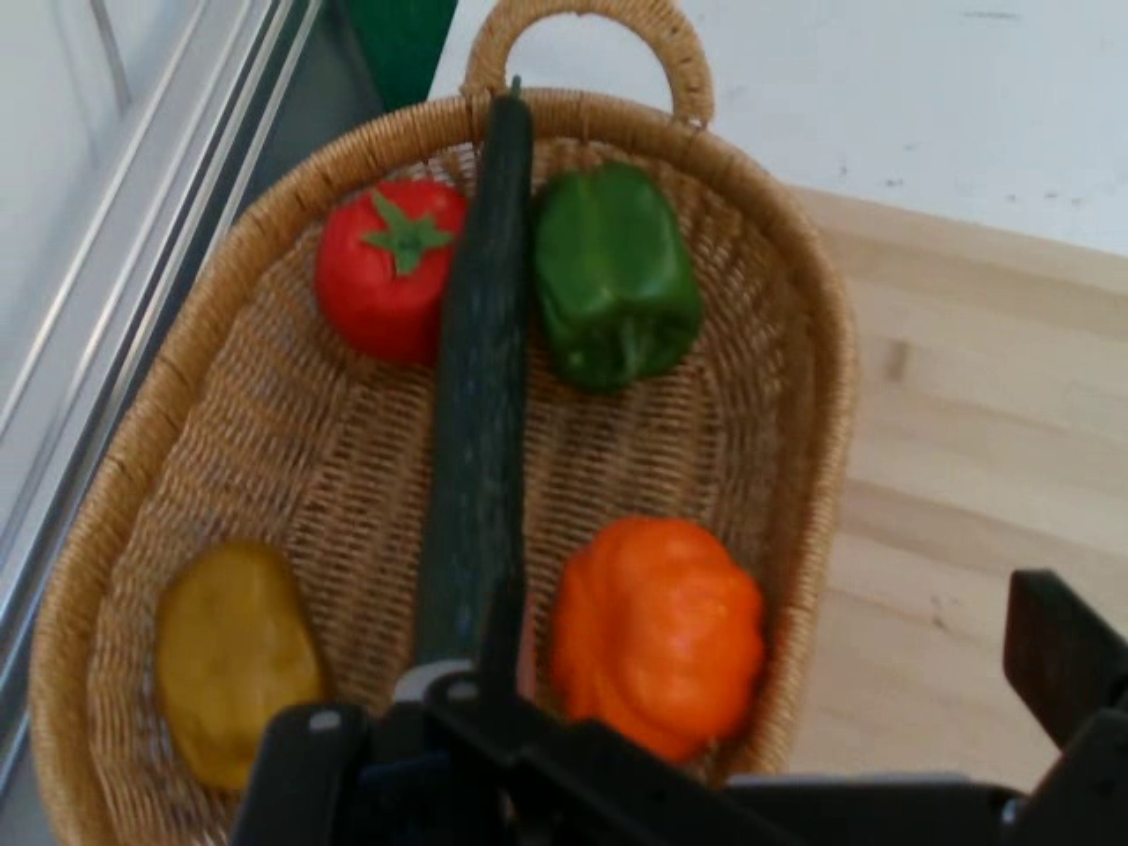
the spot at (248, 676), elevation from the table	7 centimeters
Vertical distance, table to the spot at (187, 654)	7 centimeters
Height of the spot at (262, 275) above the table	8 centimeters
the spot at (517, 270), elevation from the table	10 centimeters
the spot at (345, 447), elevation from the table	2 centimeters
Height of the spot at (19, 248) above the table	3 centimeters
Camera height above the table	42 centimeters
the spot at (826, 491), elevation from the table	8 centimeters
